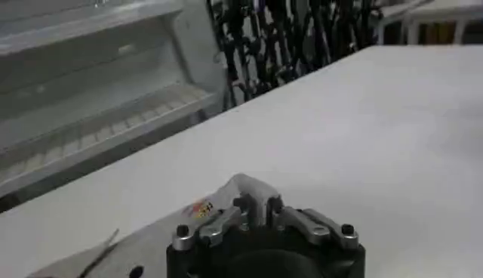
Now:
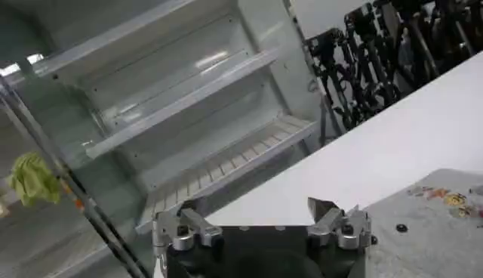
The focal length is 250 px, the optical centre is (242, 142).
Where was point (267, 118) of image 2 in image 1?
[164, 82]
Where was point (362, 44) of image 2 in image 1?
[272, 23]
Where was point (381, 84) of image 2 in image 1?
[284, 68]
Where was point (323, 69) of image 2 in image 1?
[230, 38]
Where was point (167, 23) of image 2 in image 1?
out of view
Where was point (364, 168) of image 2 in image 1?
[245, 145]
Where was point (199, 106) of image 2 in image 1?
[74, 51]
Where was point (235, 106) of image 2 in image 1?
[125, 62]
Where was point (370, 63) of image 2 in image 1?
[276, 42]
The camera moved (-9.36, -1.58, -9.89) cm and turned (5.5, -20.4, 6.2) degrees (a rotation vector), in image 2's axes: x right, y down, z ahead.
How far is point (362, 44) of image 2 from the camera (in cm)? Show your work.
Match in image 1: (272, 23)
Lens distortion: small
With the camera's turn undone = (272, 23) rotated by (-5.5, 20.4, -6.2) degrees = (354, 33)
Disparity in y = 33 - 44 = -11 px
Pixels from centre = 33 - 142 = -109 px
Depth = (focal length * move down - pixels from centre * move ahead) / disparity = (250 * (-1.58) - (-109) * (-9.89)) / (-11) = (-395 - 1078.01) / (-11) = -1473.01 / (-11) = 133.9 cm
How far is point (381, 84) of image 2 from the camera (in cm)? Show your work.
Match in image 1: (284, 68)
Lens distortion: small
With the camera's turn undone = (284, 68) rotated by (-5.5, 20.4, -6.2) degrees = (375, 76)
Disparity in y = 76 - 84 = -8 px, too small to triangulate
Estimated depth ≈ 133.0 cm
